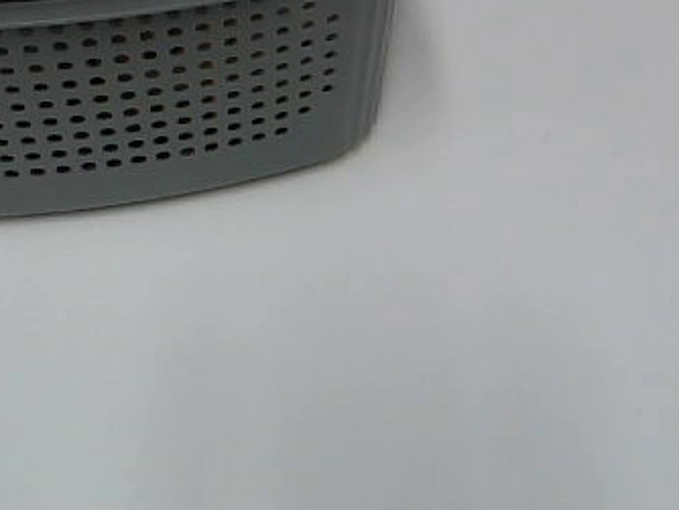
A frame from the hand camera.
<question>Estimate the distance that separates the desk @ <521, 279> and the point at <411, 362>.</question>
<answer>6.3 cm</answer>
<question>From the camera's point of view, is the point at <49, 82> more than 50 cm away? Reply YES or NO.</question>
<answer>NO</answer>
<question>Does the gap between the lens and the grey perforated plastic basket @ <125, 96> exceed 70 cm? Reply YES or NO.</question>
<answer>NO</answer>
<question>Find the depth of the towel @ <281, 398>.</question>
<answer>This photo doesn't show any towel.</answer>
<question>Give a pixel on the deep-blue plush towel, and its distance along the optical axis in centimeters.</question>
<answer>The camera can't see the deep-blue plush towel from here.</answer>
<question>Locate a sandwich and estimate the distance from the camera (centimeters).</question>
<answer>I can't spot any sandwich.</answer>
